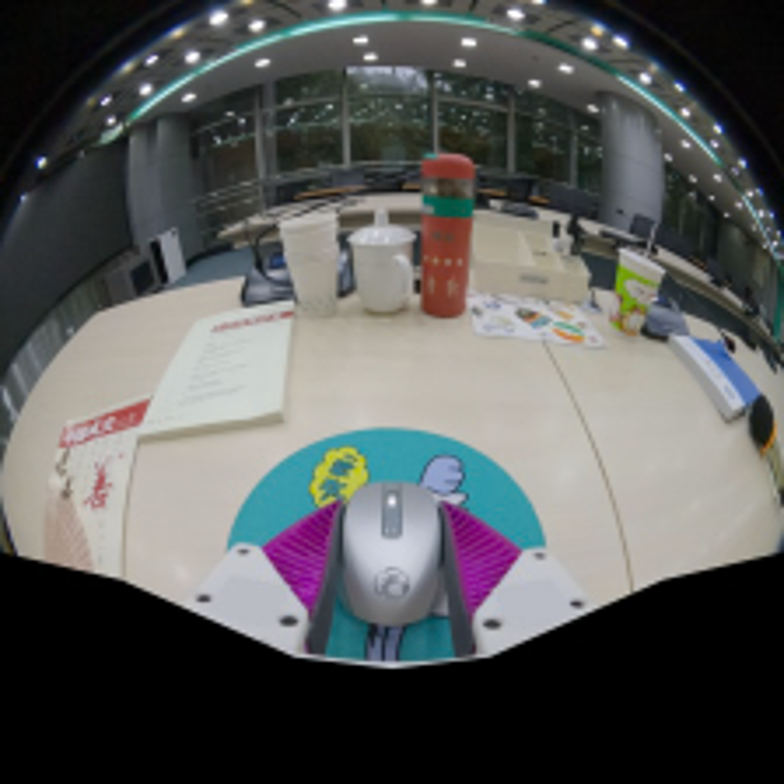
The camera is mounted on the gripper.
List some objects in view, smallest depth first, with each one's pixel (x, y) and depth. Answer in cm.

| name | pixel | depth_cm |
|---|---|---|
| teal round mouse pad | [337, 467] | 23.2 |
| red bottle | [446, 180] | 29.4 |
| green paper cup | [638, 278] | 31.2 |
| white paper notepad | [232, 369] | 32.0 |
| white lidded mug | [383, 253] | 34.9 |
| white paper cup | [313, 278] | 38.5 |
| colorful sticker sheet | [533, 320] | 41.2 |
| beige box | [509, 253] | 47.3 |

